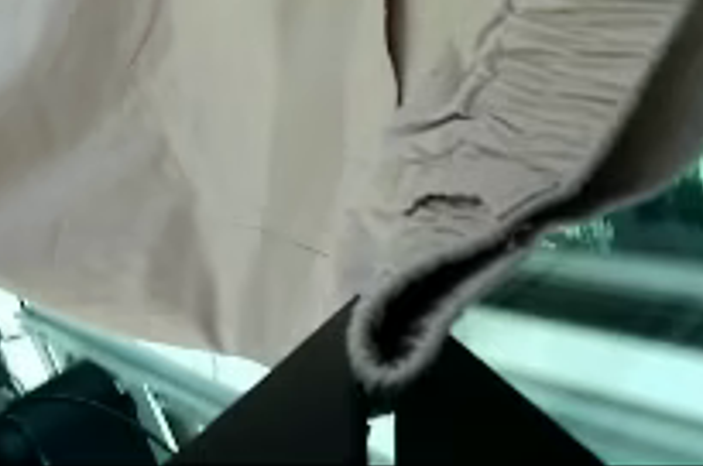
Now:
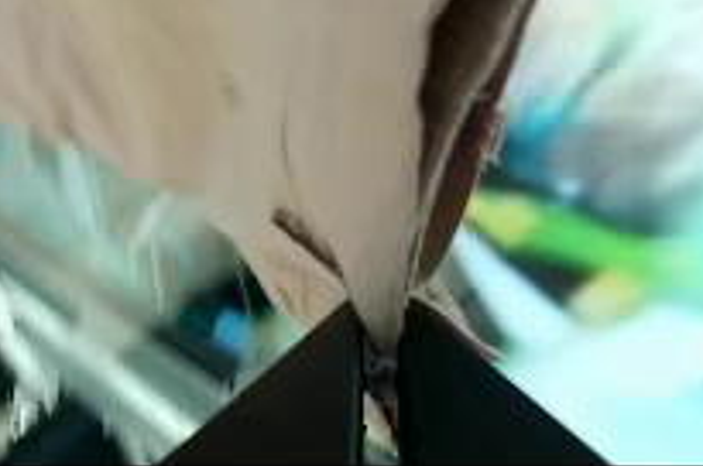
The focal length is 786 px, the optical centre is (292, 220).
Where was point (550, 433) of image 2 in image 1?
on the gripper
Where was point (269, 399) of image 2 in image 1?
on the gripper
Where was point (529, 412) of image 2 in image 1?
on the gripper
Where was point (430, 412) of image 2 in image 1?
on the gripper
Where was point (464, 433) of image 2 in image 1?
on the gripper
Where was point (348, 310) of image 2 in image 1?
on the gripper
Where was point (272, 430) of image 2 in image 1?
on the gripper
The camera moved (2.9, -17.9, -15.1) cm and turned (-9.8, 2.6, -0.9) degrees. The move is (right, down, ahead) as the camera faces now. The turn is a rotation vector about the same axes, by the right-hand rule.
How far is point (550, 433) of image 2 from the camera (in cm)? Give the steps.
Match in image 1: it moves with the camera, so can't triangulate
Depth ≈ 10.6 cm
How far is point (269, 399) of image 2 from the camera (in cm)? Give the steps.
Match in image 1: it moves with the camera, so can't triangulate
Depth ≈ 11.6 cm
